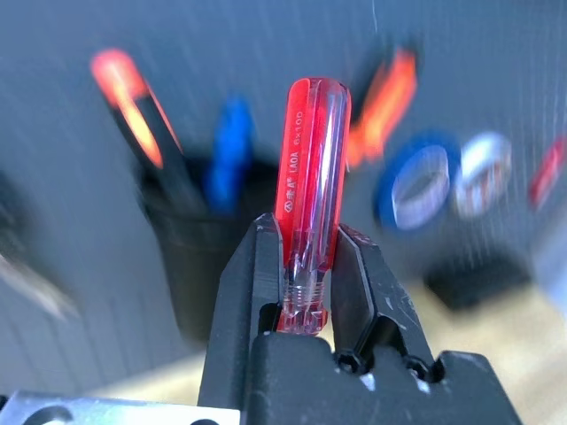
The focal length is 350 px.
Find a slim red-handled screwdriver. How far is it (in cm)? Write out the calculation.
Pixel: (310, 177)
Edge pixels: (277, 201), (340, 208)
Size in pixels = sqrt((340 - 277)**2 + (208 - 201)**2) = 63 px
Actual size ~ 2.2 cm
Distance = focal length * actual size / size in pixels = 350 * 2.2 / 63 = 12.2 cm
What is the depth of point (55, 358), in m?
0.302
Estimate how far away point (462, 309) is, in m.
0.540
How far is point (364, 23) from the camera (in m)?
0.255
